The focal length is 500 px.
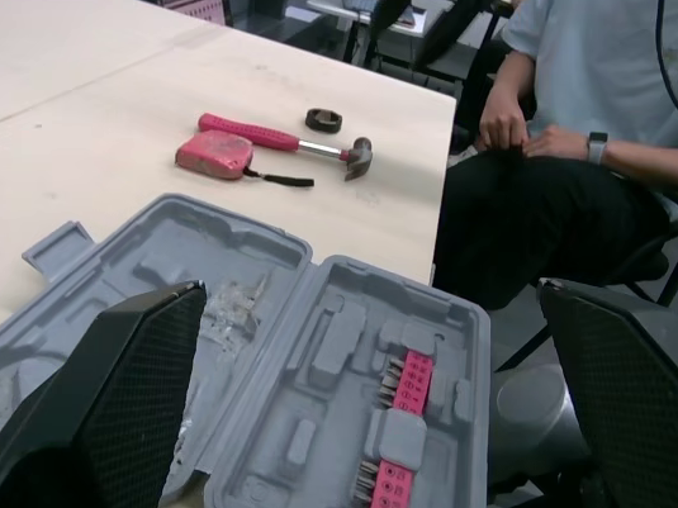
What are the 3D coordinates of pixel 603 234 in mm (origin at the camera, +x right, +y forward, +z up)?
(470, 889, 33)

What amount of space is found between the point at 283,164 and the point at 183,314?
1.378 ft

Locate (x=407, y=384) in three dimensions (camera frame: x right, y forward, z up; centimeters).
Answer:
(3.8, 28.1, -7.4)

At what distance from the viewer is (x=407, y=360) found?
0.975ft

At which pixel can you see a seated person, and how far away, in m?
(591, 112), 0.944 m

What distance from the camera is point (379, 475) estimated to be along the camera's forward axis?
23.4 cm

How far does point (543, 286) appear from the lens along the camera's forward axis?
10.4 centimetres

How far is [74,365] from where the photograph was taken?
0.065m

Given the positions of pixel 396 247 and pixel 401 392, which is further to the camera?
pixel 396 247

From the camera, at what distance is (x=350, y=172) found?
1.669 ft

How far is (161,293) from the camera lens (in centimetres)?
8.9

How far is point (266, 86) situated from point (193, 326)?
607 millimetres

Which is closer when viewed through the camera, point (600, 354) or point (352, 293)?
point (600, 354)

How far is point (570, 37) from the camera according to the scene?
0.936m

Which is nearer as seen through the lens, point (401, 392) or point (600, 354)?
point (600, 354)

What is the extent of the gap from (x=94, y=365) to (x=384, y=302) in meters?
0.293

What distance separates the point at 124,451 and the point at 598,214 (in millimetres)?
949

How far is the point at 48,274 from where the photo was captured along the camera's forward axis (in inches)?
10.92
